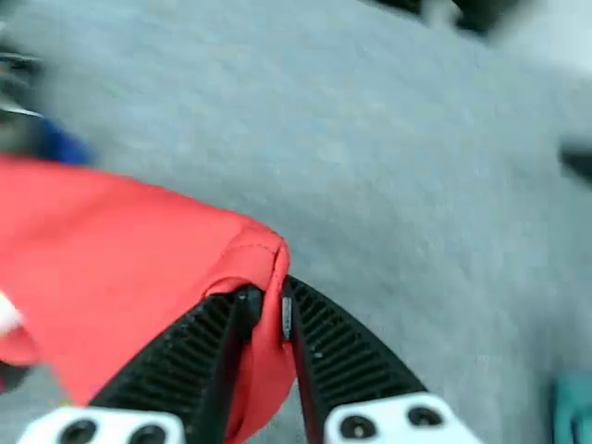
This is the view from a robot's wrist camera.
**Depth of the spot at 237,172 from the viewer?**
36.4 cm

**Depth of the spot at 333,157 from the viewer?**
38.5 cm

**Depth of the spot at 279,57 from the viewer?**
40.9 cm

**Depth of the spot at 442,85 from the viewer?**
43.2 cm

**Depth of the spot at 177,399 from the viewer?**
8.1 cm

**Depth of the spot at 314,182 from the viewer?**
37.4 cm

